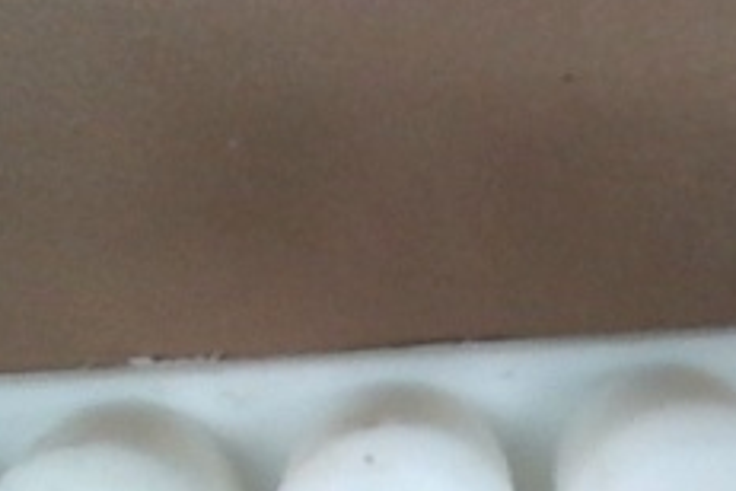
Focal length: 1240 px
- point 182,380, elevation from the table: 0.0 centimeters
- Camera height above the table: 14.3 centimeters
